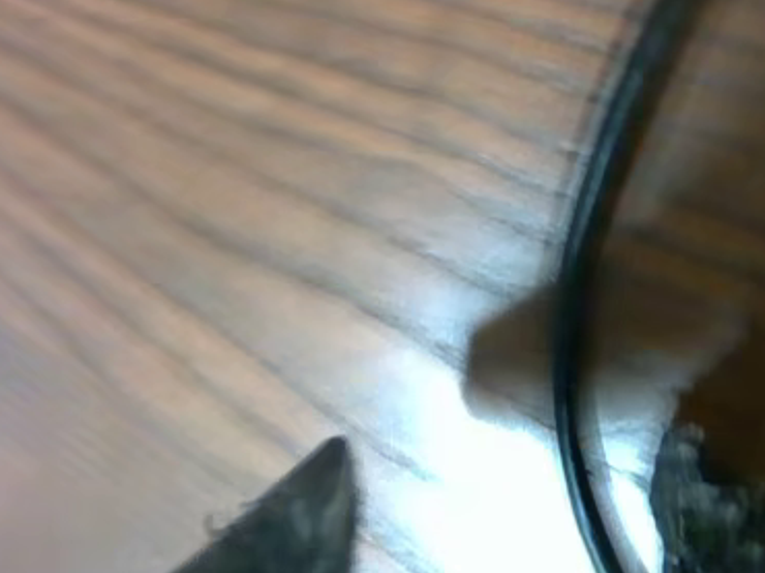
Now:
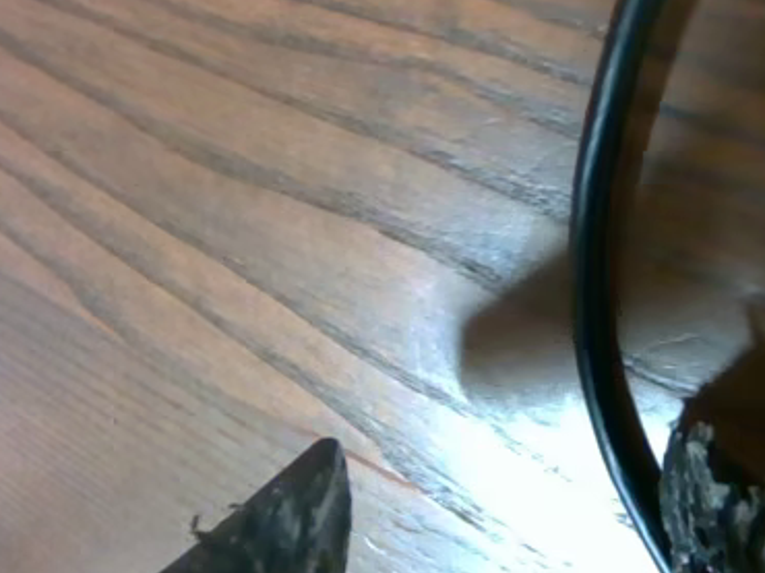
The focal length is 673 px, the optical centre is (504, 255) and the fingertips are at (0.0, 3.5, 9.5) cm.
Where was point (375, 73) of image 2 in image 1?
[360, 167]
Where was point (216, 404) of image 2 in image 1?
[195, 458]
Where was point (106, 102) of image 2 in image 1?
[110, 171]
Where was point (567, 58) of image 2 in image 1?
[532, 169]
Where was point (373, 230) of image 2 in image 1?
[353, 307]
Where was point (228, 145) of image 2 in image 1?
[221, 219]
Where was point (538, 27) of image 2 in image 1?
[506, 140]
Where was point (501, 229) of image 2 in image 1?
[469, 314]
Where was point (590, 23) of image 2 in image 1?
[551, 140]
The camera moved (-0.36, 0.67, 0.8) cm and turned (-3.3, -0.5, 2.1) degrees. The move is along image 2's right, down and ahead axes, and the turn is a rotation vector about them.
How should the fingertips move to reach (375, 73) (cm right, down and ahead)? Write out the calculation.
Same point in image 1: (360, 167)
Lens distortion: small
Corrected for the turn = (360, 167) rotated by (3.3, 0.5, -2.1) degrees = (361, 133)
Parallax in y = 133 - 73 = 60 px
Pixels from centre = 133 - 255 = -122 px
Depth = (focal length * move down - pixels from centre * move ahead) / parallax = (673 * 0.67 - (-122) * 0.8) / 60 = (450.91 - (-97.6)) / 60 = 548.51 / 60 = 9.1 cm
Right of the camera = (x - centre x) * depth / focal length = (375 - 504) * 9.1 / 673 = -1.7 cm
Down from the camera = (y - centre y) * depth / focal length = (73 - 255) * 9.1 / 673 = -2.5 cm
Offset = (right, down, depth) - fingertips = (-1.7, -2.5, 9.1) - (0.0, 3.5, 9.5) = (-1.7, -6.0, -0.4) cm
Would closing now pinch that exact spot? no
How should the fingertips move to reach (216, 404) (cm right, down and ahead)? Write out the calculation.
Same point in image 1: (195, 458)
Lens distortion: small
Corrected for the turn = (195, 458) rotated by (3.3, 0.5, -2.1) degrees = (214, 426)
Parallax in y = 426 - 404 = 22 px
Pixels from centre = 426 - 255 = 171 px
Depth = (focal length * move down - pixels from centre * move ahead) / parallax = (673 * 0.67 - 171 * 0.8) / 22 = (450.91 - 136.8) / 22 = 314.11 / 22 = 14.3 cm
Right of the camera = (x - centre x) * depth / focal length = (216 - 504) * 14.3 / 673 = -6.1 cm
Down from the camera = (y - centre y) * depth / focal length = (404 - 255) * 14.3 / 673 = 3.2 cm
Offset = (right, down, depth) - fingertips = (-6.1, 3.2, 14.3) - (0.0, 3.5, 9.5) = (-6.1, -0.3, 4.8) cm
Would closing now pinch that exact spot? no
